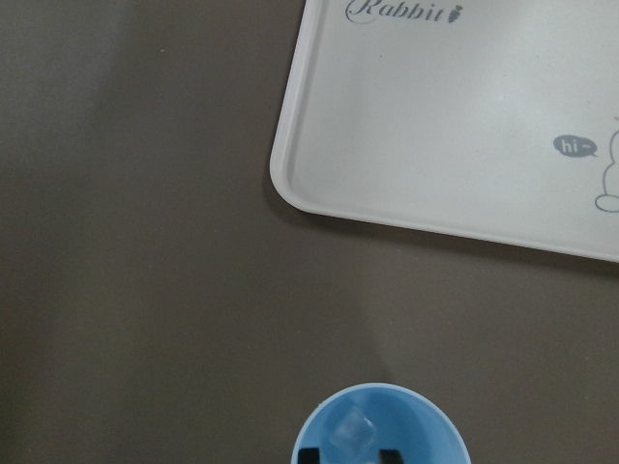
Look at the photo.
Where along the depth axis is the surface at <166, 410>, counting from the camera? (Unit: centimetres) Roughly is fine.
Roughly 28 cm from the viewpoint.
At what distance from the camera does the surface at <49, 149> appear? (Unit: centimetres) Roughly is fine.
It's roughly 33 cm from the lens.
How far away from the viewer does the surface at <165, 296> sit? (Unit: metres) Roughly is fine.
About 0.30 m.
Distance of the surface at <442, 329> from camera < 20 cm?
no
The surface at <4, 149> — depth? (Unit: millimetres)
It's roughly 332 mm from the lens.
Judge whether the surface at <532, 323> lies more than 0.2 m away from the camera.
yes
